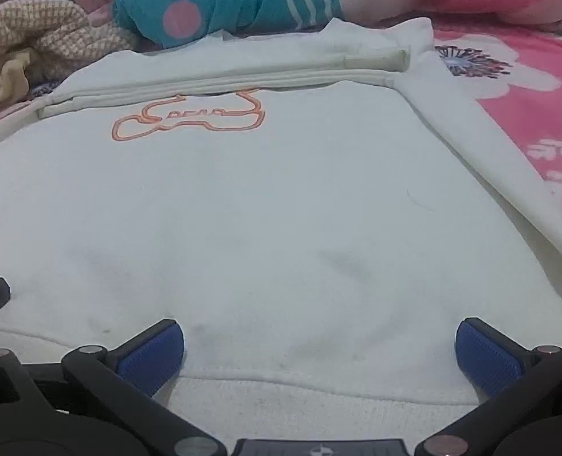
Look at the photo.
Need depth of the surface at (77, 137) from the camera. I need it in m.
0.347

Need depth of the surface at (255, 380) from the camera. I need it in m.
0.134

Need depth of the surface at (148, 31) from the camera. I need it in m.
0.567

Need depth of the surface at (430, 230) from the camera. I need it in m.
0.184

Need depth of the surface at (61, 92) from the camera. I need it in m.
0.433

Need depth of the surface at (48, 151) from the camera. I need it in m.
0.334

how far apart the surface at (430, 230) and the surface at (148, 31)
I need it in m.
0.552

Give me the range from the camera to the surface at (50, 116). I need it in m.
0.430

